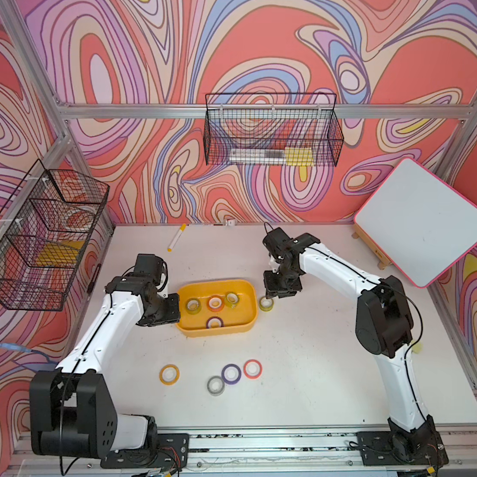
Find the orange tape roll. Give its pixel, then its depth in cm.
(169, 374), 86.8 cm
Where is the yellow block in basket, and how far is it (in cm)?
(55, 254), 73.0 cm
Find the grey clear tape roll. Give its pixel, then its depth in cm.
(215, 385), 84.5 cm
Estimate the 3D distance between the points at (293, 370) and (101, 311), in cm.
55.4
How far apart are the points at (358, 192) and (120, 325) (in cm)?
95.0
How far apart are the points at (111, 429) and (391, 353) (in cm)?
48.3
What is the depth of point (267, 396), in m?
0.835
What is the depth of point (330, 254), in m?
0.668
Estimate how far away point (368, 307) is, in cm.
55.2
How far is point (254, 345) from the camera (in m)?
0.927
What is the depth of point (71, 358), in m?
0.451
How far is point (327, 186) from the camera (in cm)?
114.6
